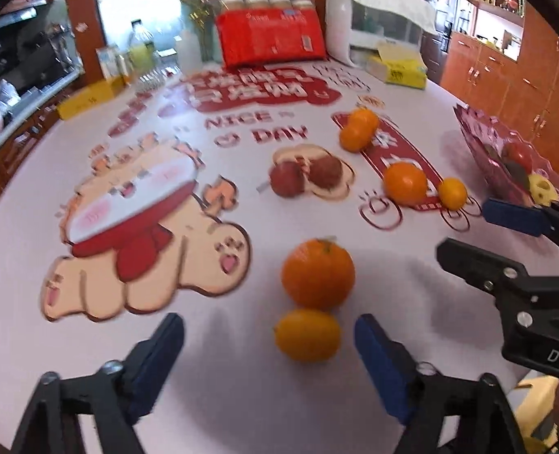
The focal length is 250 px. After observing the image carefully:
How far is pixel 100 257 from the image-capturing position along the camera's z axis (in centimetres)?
17.8

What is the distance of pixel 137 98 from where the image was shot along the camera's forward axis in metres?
0.435

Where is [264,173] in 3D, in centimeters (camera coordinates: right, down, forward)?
(-1.4, -5.3, 24.4)

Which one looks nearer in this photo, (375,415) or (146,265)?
(375,415)

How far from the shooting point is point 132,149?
0.943 ft

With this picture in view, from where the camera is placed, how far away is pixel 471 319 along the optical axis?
0.148 metres

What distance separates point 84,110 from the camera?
452 millimetres

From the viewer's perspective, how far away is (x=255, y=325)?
0.150 meters

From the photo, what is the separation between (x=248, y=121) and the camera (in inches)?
12.61

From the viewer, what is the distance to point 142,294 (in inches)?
6.27

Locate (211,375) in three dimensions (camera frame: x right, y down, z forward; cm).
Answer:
(-4.0, 8.8, 12.7)

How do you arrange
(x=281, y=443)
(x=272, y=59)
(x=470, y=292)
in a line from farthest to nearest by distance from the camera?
(x=272, y=59), (x=470, y=292), (x=281, y=443)

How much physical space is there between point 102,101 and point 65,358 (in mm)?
617

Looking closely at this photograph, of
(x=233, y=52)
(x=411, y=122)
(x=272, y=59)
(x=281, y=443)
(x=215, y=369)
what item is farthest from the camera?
(x=272, y=59)

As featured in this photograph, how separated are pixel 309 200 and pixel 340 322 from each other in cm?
11.1

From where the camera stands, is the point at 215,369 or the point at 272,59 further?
the point at 272,59

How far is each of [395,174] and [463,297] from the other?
0.123m

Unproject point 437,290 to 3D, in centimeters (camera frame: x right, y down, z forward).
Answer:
(12.7, 4.7, 16.6)

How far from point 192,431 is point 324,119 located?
0.371 meters

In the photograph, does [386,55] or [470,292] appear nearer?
[470,292]

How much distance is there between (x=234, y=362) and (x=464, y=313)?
18.0 cm

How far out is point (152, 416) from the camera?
0.105m
